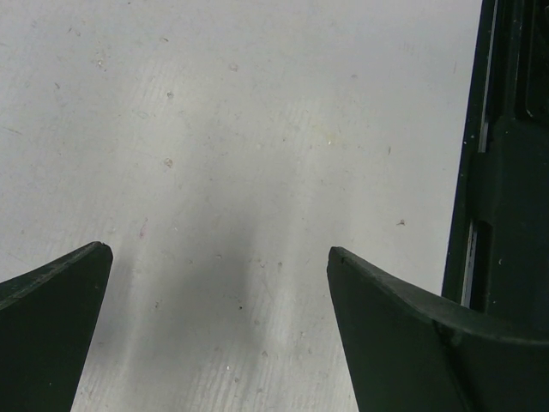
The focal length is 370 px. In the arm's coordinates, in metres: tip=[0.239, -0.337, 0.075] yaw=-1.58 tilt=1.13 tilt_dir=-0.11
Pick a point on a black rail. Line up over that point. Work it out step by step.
Black rail: at (528, 215)
Where the gripper would land: (196, 265)
Offset right in the image: about 0.243 m
Offset up in the image: about 0.043 m
Image right, in the arm's axes = (cos(yaw), sin(yaw)) = (cos(-1.58), sin(-1.58)) = (-0.009, -1.000)
Image up, in the arm's axes = (-sin(yaw), cos(yaw)) = (1.000, -0.009)
Move = offset right * image right + offset up * image up = 0.243 * (-0.009, -1.000) + 0.043 * (1.000, -0.009) = (0.041, -0.243) m
Target = tip + move = (0.239, -0.337) + (0.041, -0.243) = (0.280, -0.580) m
Length of the move = sqrt(0.041^2 + (-0.243)^2) = 0.246 m
Lined up already (within 0.02 m)? 0.246 >= 0.02, so no
